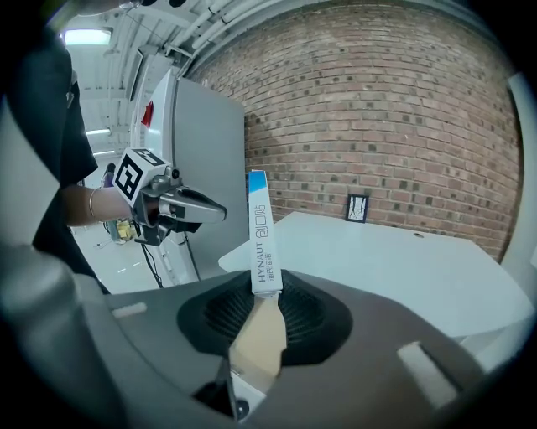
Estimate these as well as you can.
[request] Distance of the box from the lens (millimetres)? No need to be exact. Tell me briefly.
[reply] Roughly 111 mm.
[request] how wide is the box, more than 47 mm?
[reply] No.
